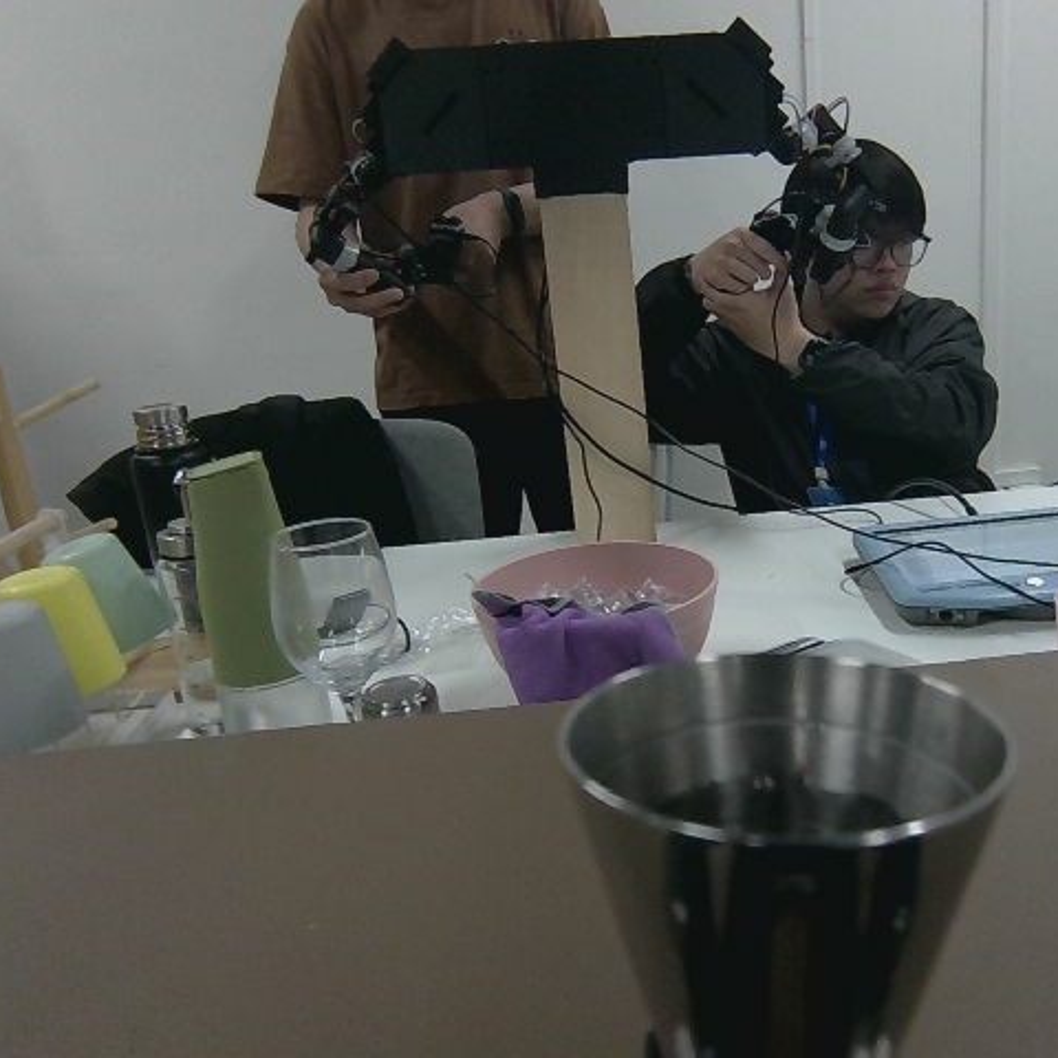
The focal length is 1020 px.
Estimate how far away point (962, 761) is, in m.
0.177
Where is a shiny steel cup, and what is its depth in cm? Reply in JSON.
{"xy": [787, 810], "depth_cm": 19.0}
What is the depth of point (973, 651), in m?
0.865
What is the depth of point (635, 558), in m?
0.897
